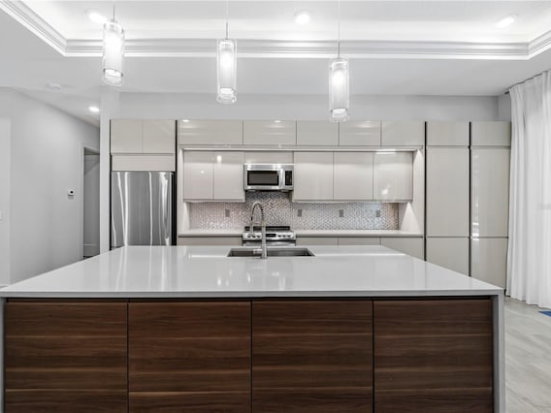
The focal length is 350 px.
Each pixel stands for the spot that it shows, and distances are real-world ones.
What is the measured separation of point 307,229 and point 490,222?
2353 mm

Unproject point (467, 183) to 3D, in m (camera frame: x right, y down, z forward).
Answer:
(2.49, -0.30, 4.68)

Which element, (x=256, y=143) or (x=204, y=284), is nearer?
(x=204, y=284)

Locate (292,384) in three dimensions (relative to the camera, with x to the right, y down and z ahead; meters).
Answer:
(0.08, 0.81, 1.62)

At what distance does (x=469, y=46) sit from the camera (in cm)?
363

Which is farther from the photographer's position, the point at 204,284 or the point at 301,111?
the point at 301,111

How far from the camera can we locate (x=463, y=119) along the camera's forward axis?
16.4 ft

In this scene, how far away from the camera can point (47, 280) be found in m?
1.71

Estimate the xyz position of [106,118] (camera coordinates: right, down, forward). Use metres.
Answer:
(-2.16, -1.12, 4.41)

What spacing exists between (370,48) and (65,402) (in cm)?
372

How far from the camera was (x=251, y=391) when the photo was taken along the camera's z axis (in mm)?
1606

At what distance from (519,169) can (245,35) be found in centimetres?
364

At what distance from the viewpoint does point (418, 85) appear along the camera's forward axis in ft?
14.9

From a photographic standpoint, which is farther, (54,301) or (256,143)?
(256,143)

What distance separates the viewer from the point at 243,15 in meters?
3.31

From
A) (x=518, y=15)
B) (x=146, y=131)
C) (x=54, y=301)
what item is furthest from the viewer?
(x=146, y=131)

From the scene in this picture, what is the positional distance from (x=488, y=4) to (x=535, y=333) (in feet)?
9.96

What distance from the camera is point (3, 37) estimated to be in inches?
120

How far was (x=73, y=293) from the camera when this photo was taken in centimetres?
153

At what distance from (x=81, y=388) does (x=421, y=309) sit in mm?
1587

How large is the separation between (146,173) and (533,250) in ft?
15.5

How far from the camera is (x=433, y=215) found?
465 centimetres

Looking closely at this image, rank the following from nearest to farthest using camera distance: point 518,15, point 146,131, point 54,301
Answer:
1. point 54,301
2. point 518,15
3. point 146,131
